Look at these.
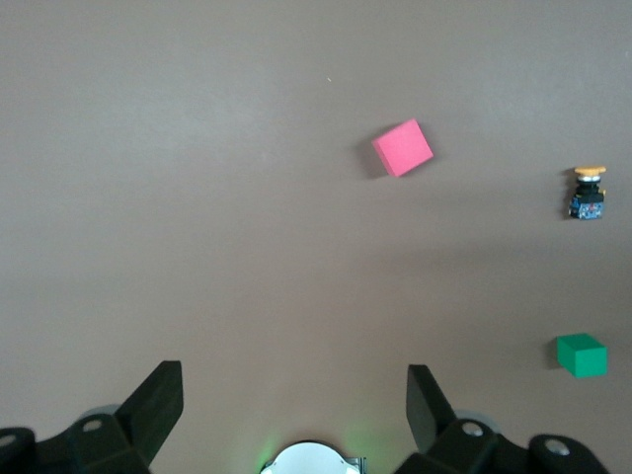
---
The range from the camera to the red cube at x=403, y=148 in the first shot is 53.6 cm.
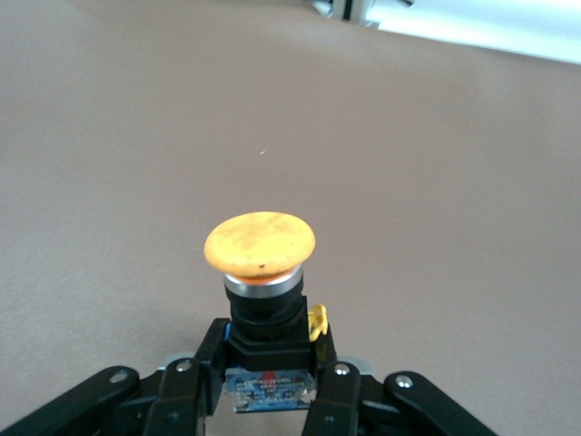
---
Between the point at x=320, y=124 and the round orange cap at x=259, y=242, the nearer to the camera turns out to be the round orange cap at x=259, y=242.
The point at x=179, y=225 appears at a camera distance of 26.1 cm.
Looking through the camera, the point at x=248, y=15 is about 47.7 cm away.
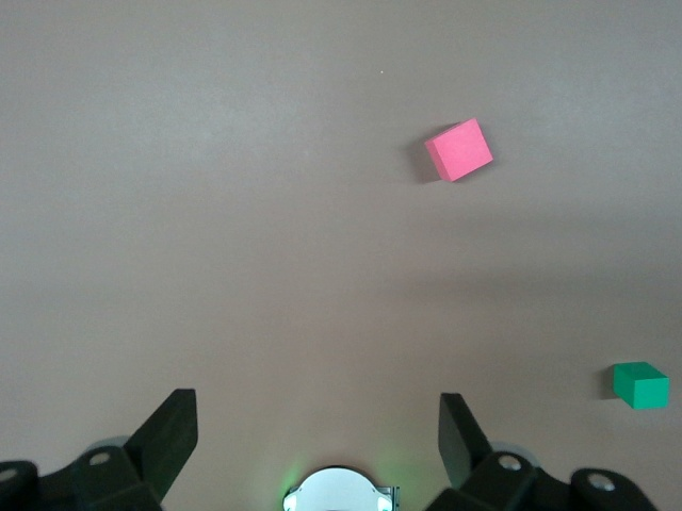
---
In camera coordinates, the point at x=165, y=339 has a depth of 66.3 cm.
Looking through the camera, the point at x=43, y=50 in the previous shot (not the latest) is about 40.4 cm away.
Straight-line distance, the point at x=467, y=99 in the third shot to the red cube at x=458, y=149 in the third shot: 9.3 cm.
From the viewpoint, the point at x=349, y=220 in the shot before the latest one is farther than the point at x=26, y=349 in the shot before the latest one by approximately 6.8 cm.
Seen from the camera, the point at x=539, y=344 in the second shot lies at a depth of 21.7 cm.
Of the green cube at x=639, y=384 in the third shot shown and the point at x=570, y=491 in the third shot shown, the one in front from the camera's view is the point at x=570, y=491 in the third shot shown.
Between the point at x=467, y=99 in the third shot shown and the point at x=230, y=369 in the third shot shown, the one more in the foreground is the point at x=467, y=99 in the third shot shown.
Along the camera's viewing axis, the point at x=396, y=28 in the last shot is 54.9 cm out.
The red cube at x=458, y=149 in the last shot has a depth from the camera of 52.7 cm.
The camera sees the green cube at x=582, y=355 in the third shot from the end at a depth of 60.7 cm.
